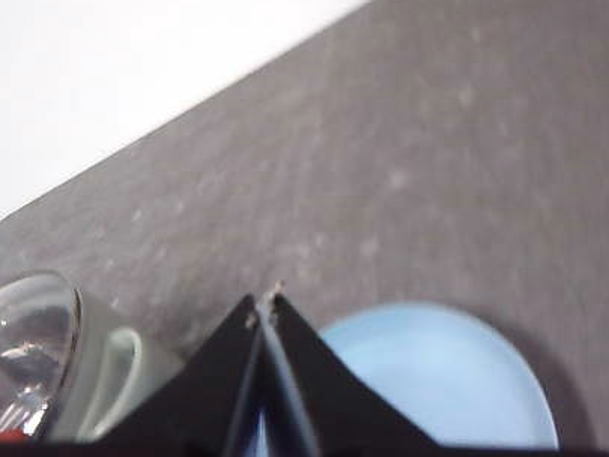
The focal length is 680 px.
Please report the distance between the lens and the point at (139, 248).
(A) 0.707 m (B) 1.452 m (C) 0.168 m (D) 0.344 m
A
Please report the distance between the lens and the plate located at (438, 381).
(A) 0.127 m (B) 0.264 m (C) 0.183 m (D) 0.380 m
D
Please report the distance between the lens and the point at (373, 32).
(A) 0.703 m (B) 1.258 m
A
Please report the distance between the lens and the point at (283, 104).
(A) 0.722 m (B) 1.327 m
A
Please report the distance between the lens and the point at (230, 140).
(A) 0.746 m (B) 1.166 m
A
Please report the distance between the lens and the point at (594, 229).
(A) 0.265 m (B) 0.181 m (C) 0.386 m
C
